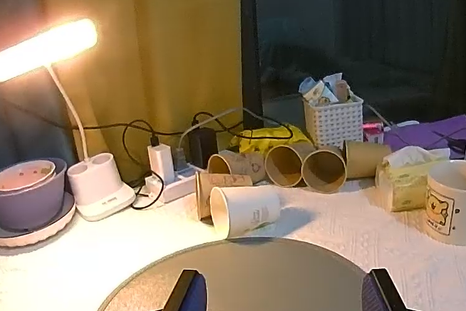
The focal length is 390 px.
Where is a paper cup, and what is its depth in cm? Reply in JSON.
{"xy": [238, 211], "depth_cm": 49.6}
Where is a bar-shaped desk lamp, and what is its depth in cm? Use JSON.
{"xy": [99, 189], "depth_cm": 61.3}
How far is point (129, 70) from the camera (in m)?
0.623
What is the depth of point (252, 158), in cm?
65.5
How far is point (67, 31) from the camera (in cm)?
41.6
